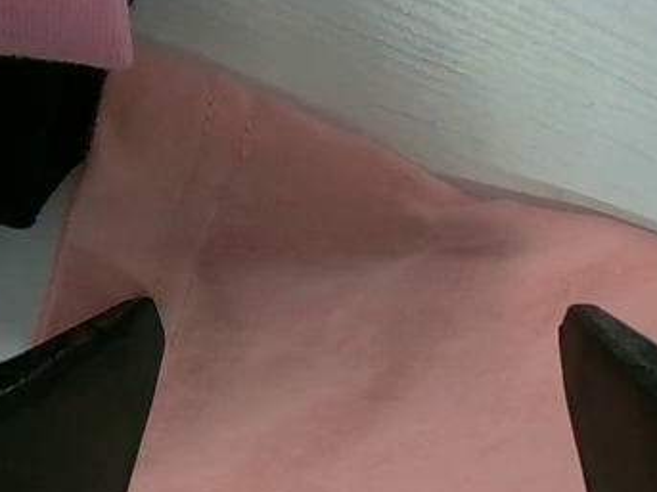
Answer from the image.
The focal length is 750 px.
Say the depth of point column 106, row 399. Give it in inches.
5.0 inches.
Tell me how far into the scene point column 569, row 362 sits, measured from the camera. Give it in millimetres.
140 millimetres.
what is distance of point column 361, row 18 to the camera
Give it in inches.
5.5 inches.
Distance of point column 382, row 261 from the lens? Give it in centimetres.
16.2 centimetres.
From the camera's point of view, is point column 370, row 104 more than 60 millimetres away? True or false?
True.
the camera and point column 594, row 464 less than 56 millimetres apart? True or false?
False.
